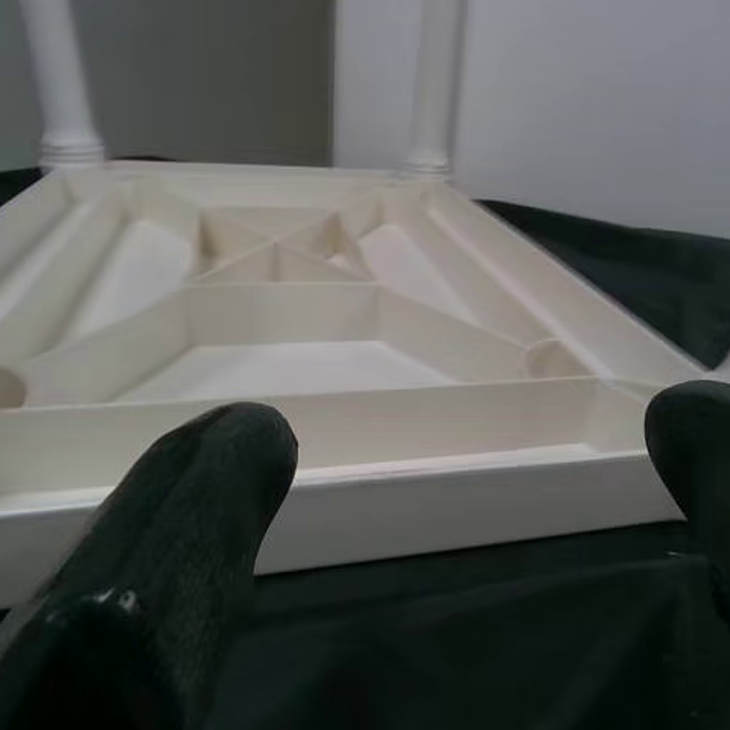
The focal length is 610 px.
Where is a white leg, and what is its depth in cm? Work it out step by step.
Position in the image: (441, 37)
Edge pixels: (416, 85), (457, 89)
Size in pixels = sqrt((457 - 416)^2 + (89 - 85)^2) = 41 px
Physical size ≈ 4.1 cm
Depth = focal length * physical size / size in pixels = 610 * 4.1 / 41 = 61.0 cm
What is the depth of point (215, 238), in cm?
39.7
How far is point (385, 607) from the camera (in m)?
0.18
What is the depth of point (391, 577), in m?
0.19
